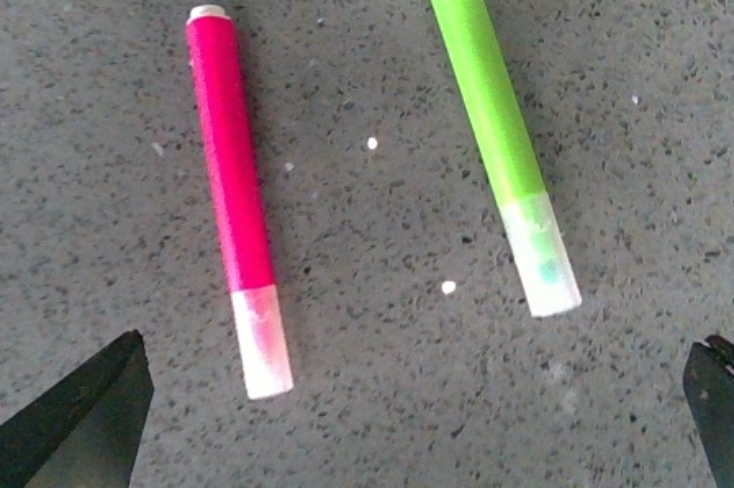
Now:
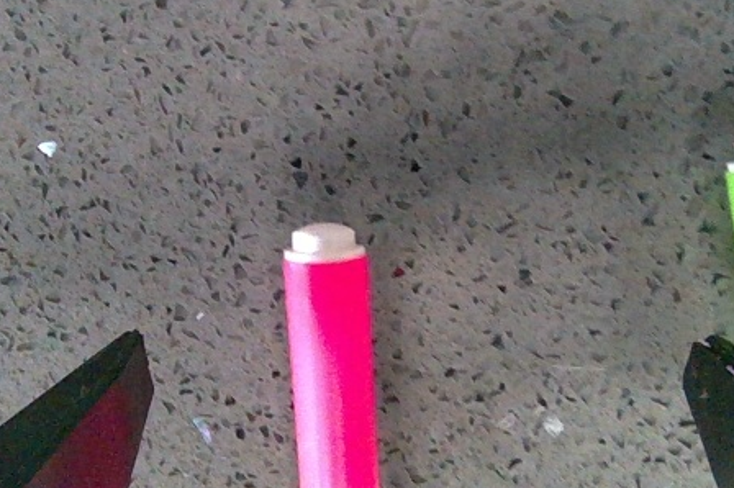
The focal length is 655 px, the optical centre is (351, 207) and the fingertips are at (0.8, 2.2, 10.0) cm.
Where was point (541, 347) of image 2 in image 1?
[335, 60]
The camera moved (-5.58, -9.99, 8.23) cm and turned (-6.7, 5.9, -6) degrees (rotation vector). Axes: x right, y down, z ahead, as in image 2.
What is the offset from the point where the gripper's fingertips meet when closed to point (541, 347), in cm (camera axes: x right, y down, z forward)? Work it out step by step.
In image 1: (335, 60)
Lens distortion: small
Corrected for the turn = (335, 60) rotated by (6.7, -5.9, 6) degrees = (286, -29)
Parallax in y = -29 - 347 = -376 px
Pixels from centre = -29 - 207 = -236 px
Depth = (focal length * move down - pixels from centre * move ahead) / parallax = (655 * (-9.99) - (-236) * 8.23) / (-376) = (-6543.45 - (-1942.28)) / (-376) = -4601.17 / (-376) = 12.2 cm
Right of the camera = (x - centre x) * depth / focal length = (541 - 351) * 12.2 / 655 = 3.5 cm
Down from the camera = (y - centre y) * depth / focal length = (347 - 207) * 12.2 / 655 = 2.6 cm
From the fingertips = (right, down, depth) - fingertips = (3.5, 2.6, 12.2) - (0.8, 2.2, 10.0) = (2.7, 0.4, 2.2) cm
Would the fingertips close on that exact spot? no
